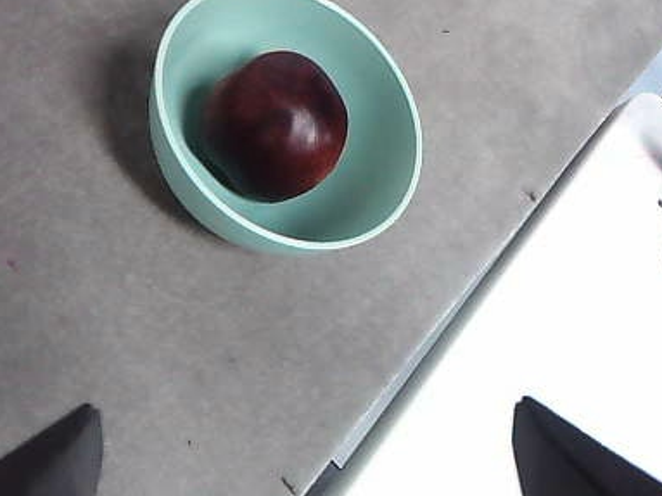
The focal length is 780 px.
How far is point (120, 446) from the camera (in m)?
0.297
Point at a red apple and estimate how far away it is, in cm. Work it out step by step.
Position in the image: (275, 116)
Opposite edges: (214, 169), (335, 88)
Apparent size = √((335 − 214)² + (169 − 88)²) = 146 px
True size ≈ 6.2 cm
Depth = focal length × true size / apparent size = 780 × 6.2 / 146 = 33.1 cm
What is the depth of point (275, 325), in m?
0.345
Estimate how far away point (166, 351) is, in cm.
31.8
